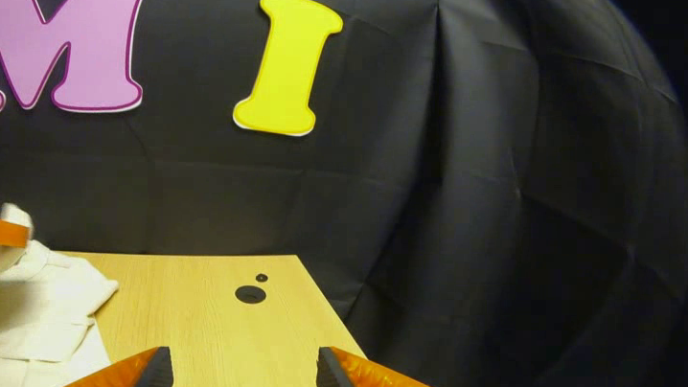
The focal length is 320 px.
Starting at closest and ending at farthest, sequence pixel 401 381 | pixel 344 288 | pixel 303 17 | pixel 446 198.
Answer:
pixel 401 381
pixel 303 17
pixel 446 198
pixel 344 288

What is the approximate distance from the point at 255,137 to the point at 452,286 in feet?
1.845

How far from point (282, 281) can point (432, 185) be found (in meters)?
0.444

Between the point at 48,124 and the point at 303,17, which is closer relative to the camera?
the point at 48,124

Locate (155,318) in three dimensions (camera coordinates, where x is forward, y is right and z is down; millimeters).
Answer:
(360, -270, 214)

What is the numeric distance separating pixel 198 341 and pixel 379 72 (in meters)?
0.707

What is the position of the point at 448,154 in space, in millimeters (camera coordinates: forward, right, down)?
(734, 267, -110)

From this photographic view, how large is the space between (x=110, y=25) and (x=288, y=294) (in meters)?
0.631

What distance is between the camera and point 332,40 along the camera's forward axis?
58.0 cm

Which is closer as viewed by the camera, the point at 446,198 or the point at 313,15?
the point at 313,15

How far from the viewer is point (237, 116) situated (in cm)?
52.2

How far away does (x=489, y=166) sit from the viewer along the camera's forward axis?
2.229 feet

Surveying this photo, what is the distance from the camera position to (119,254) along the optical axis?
1.601 ft

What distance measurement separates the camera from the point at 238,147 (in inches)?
21.43

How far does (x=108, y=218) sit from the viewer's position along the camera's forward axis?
45.1 centimetres

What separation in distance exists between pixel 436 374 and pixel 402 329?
0.546ft

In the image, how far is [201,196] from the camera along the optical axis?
538mm

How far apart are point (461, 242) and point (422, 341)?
0.278m

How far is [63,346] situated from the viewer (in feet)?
0.688

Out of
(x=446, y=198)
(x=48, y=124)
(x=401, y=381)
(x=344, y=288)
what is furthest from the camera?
(x=344, y=288)

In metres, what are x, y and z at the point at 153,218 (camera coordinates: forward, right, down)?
(0.502, -0.359, 0.051)

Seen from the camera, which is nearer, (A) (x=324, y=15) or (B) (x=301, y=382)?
(B) (x=301, y=382)

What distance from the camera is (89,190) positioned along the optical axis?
16.09 inches
